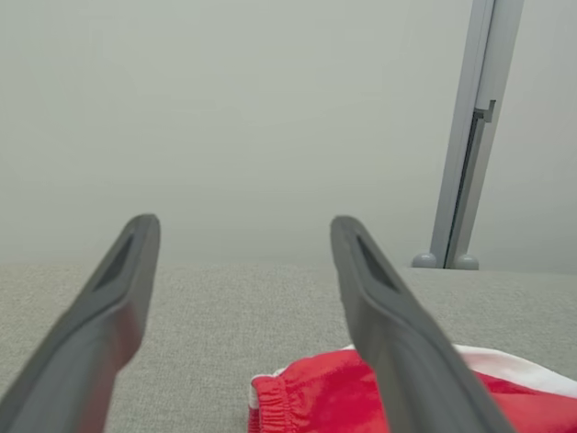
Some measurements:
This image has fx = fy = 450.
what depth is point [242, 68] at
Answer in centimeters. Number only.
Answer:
68.0
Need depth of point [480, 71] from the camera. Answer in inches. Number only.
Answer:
27.1
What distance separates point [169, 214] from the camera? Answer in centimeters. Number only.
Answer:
77.3
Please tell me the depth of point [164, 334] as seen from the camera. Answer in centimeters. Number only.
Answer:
35.8
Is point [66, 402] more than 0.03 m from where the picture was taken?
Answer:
Yes.
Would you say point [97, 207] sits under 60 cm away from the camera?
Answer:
No.
